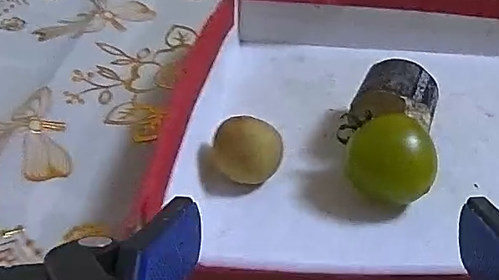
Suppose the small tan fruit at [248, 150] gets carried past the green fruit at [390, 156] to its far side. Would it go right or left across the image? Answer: Right.
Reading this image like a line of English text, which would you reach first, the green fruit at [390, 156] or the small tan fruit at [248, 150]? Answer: The small tan fruit.
